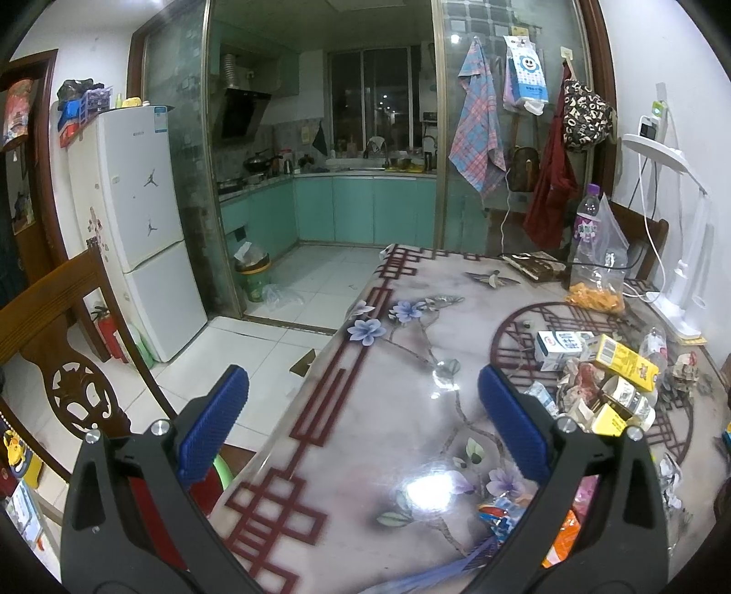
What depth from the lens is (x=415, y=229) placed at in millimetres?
2621

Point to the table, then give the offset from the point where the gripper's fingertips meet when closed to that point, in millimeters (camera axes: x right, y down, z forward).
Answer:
(410, 347), offset (70, 55, 275)

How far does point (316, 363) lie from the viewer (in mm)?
384

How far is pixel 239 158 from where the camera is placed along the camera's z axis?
2.429 m

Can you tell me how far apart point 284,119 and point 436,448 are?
11.545 feet

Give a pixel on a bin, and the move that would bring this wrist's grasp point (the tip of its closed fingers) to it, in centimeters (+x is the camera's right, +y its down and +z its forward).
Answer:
[253, 274], offset (-76.5, -12.5, 171.2)

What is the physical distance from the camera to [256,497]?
0.203 meters

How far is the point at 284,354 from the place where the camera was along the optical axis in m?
1.470

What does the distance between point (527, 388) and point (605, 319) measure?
12.36 inches

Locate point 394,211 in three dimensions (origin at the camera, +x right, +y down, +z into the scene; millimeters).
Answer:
(288, -715, 2592)

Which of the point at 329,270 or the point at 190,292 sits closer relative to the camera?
the point at 190,292

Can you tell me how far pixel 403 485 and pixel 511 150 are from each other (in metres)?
1.149

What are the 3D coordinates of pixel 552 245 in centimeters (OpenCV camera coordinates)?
(81.5, -18.3, 101.3)

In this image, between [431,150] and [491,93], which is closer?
[491,93]

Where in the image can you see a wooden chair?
(60, 347)

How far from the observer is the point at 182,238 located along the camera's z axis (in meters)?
1.423

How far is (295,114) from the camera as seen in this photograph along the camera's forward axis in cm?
279.2

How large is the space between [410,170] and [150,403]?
277.7 centimetres

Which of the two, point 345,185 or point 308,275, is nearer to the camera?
point 308,275

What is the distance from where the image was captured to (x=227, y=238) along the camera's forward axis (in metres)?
1.823
